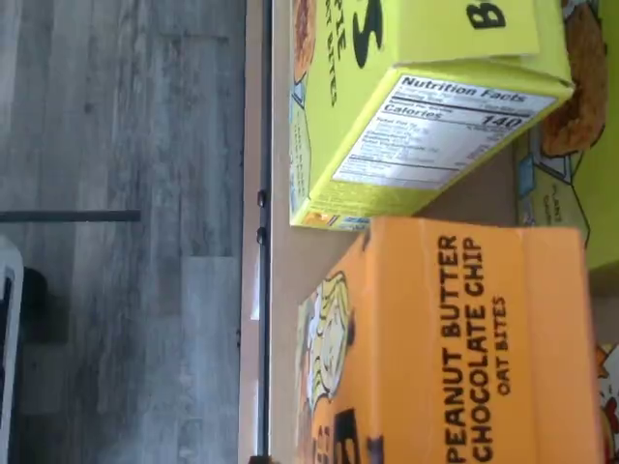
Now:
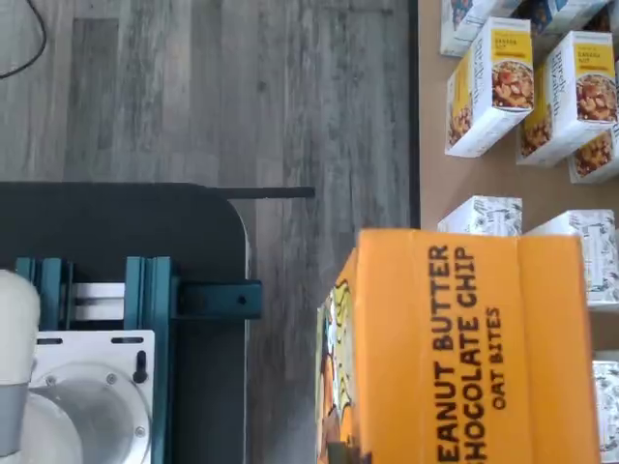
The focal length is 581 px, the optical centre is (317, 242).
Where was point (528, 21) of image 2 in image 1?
hidden
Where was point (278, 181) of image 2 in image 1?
[101, 203]
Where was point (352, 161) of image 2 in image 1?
[182, 185]
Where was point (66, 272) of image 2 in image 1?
out of view
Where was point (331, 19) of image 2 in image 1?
[165, 45]
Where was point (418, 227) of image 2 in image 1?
[242, 250]
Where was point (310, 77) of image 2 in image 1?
[141, 100]
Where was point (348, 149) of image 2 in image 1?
[178, 172]
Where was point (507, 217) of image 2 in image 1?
hidden
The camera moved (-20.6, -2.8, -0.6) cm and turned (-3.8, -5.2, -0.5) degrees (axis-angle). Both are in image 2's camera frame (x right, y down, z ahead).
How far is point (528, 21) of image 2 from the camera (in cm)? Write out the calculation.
Match in image 1: hidden, so can't triangulate
Depth: about 80.3 cm
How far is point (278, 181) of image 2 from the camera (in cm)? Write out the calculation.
Match in image 1: (101, 203)
Lens distortion: small
Without the rotation = (101, 203) rotated by (3.8, 5.2, 0.5) degrees = (159, 164)
Shift in x = 159 - 278 = -119 px
Pixels from centre = 159 - 317 = -158 px
Depth = (focal length * move right - pixels from centre * move ahead) / shift = (581 * (-20.6) - (-158) * (-0.6)) / (-119) = (-11968.6 - 94.8) / (-119) = -12063.4 / (-119) = 101.4 cm
